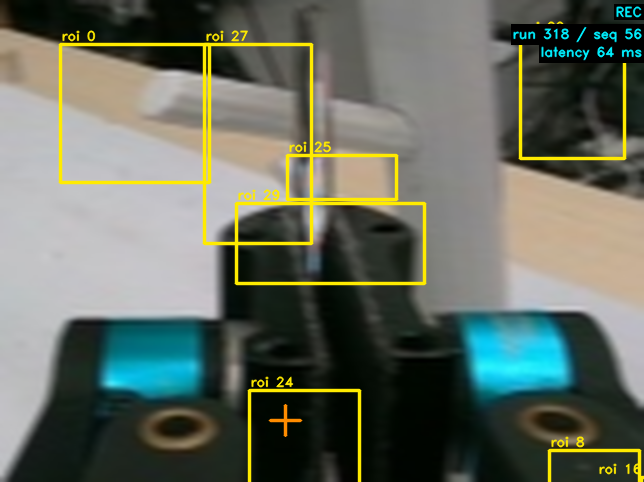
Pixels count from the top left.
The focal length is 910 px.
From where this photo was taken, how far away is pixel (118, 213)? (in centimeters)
41.3 centimetres
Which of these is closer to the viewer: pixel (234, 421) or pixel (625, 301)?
pixel (234, 421)
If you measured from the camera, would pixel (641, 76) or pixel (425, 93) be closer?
pixel (425, 93)
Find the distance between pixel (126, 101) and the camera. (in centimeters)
55.2 centimetres
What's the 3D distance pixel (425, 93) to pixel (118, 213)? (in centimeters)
28.9 centimetres
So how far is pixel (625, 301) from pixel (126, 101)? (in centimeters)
33.3 centimetres
